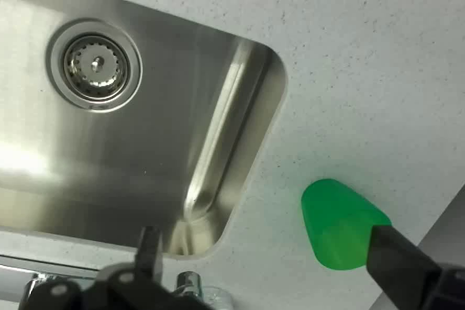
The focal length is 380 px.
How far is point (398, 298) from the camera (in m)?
0.137
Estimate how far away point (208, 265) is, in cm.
48.6
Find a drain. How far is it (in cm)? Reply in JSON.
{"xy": [94, 67], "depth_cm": 51.7}
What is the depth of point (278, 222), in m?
0.460
